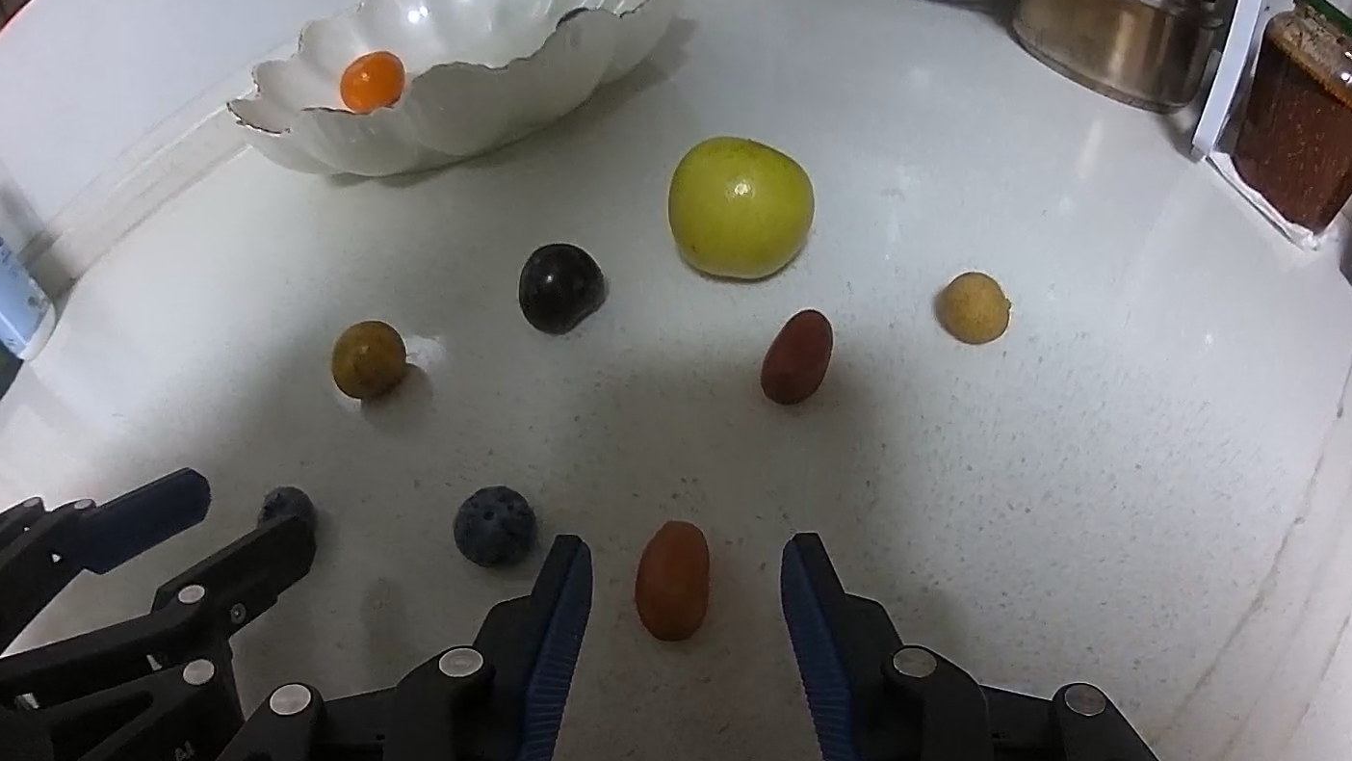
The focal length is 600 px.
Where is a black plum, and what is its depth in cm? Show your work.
Pixel: (560, 288)
Opposite edges: (522, 313), (594, 260)
Apparent span = √((594 − 522)² + (313 − 260)²) = 89 px
Real span ≈ 3.0 cm
Depth = focal length × real span / apparent span = 600 × 3.0 / 89 = 20.2 cm
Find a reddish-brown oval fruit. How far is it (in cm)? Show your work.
Pixel: (671, 579)
Opposite edges: (635, 579), (709, 583)
Apparent span = √((709 − 635)² + (583 − 579)²) = 74 px
Real span ≈ 1.8 cm
Depth = focal length × real span / apparent span = 600 × 1.8 / 74 = 14.6 cm
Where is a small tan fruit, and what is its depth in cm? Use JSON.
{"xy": [973, 304], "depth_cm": 17.1}
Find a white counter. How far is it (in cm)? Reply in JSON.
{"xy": [1064, 500], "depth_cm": 14.7}
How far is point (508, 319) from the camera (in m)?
0.207
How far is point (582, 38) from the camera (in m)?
0.215
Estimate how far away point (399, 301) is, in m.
0.220
